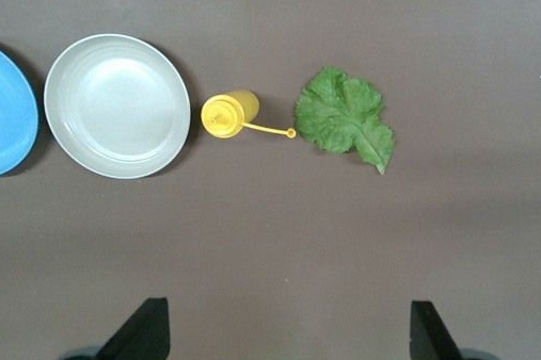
If you read the photo like a line of Hebrew text, does the blue plate near (5,100) come before or after the middle?
Answer: After
Suppose the photo fades out column by column, beginning on the left. Is the blue plate near (5,100) gone before the middle of the picture?
Answer: Yes
